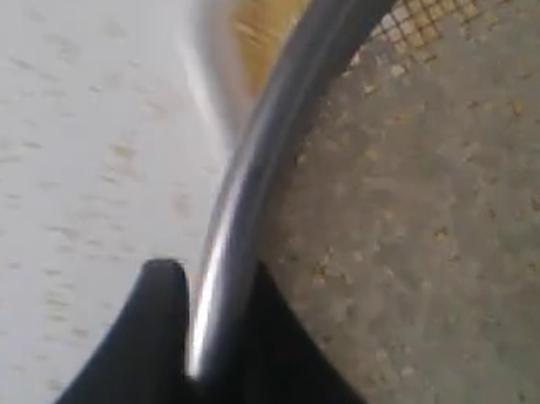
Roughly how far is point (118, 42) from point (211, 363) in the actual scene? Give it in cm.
17.2 cm.
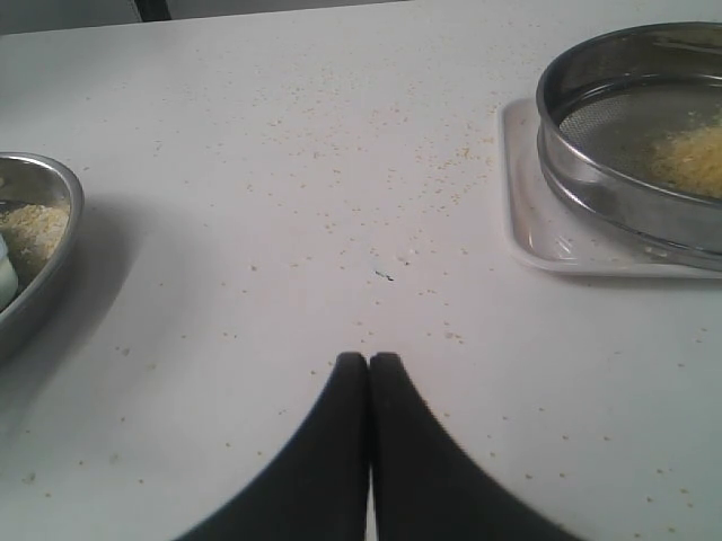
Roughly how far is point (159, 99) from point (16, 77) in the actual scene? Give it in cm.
21.6 cm.
